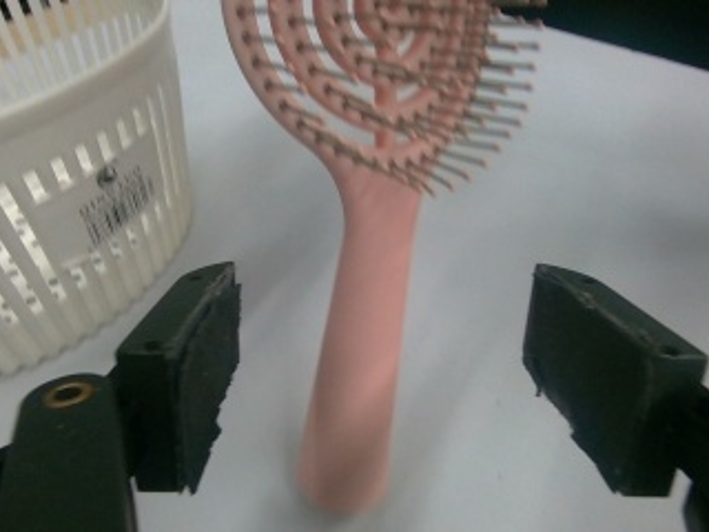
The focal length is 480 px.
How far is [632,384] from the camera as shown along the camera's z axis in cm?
7.1

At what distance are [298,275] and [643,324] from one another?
0.169m

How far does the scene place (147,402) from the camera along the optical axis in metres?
0.067

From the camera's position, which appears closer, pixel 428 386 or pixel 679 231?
pixel 428 386

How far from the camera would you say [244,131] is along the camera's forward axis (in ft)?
0.997

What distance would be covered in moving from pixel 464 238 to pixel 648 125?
0.208m

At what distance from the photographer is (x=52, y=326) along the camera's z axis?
0.170 m

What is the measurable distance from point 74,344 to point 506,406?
0.173 metres

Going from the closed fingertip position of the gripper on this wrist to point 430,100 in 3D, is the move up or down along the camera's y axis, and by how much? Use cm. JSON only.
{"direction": "up", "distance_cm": 4.9}

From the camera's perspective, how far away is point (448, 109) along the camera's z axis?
125 mm

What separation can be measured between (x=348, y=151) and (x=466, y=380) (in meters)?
0.119

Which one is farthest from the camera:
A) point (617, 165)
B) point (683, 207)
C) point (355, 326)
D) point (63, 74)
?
point (617, 165)

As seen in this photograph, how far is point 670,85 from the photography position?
1.338 ft

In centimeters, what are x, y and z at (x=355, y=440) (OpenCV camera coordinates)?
(0.0, 5.3, 14.8)

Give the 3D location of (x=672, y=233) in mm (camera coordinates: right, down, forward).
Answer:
(182, -18, 279)

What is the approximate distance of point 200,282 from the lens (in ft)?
0.295

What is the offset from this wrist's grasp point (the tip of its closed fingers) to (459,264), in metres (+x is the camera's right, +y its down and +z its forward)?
(0.047, -0.008, 0.131)

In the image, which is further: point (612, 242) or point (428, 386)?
point (612, 242)

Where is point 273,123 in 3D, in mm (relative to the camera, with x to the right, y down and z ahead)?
(-53, -94, 315)

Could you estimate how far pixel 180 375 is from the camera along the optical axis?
0.067 m

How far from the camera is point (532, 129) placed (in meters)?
0.340

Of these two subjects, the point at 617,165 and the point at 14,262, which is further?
the point at 617,165

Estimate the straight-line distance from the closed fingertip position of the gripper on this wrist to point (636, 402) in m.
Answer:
0.057

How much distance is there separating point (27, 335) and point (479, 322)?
0.182 meters

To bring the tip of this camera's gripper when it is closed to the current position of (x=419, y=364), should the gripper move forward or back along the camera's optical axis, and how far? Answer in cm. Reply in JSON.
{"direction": "forward", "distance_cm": 9.0}

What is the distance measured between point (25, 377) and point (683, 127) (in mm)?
439

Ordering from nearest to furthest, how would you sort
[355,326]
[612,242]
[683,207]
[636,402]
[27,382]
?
1. [636,402]
2. [355,326]
3. [27,382]
4. [612,242]
5. [683,207]
